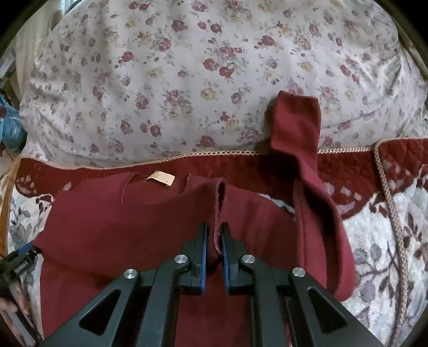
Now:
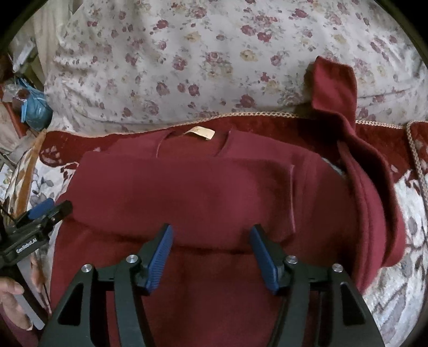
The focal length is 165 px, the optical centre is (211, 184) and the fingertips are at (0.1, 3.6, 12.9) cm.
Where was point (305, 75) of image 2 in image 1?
[266, 112]
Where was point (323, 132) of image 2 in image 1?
[282, 168]
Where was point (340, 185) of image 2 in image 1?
[290, 229]
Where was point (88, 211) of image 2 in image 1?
[67, 249]
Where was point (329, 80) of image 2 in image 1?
[291, 115]
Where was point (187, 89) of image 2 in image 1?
[149, 129]
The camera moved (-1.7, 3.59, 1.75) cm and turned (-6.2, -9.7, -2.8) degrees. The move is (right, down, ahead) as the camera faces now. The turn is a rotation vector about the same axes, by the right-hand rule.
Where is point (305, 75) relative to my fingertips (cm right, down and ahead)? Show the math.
Match in image 1: (266, 112)
Lens distortion: too large to triangulate
Depth: about 18.2 cm
Right of the camera: about 14.6 cm
Down from the camera: about -16.8 cm
Offset = (right, down, depth) - fingertips = (14.6, -16.8, 18.2) - (0.1, 3.6, 12.9) = (14.5, -20.4, 5.3) cm
If I closed now, would that point be between the fingertips? no
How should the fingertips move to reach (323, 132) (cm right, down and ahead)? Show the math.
Match in image 1: (282, 168)
Lens distortion: too large to triangulate
Depth: about 19.8 cm
Right of the camera: about 16.9 cm
Down from the camera: about -7.9 cm
Offset = (right, down, depth) - fingertips = (16.9, -7.9, 19.8) - (0.1, 3.6, 12.9) = (16.8, -11.5, 6.9) cm
If I closed now, would that point be between the fingertips? no
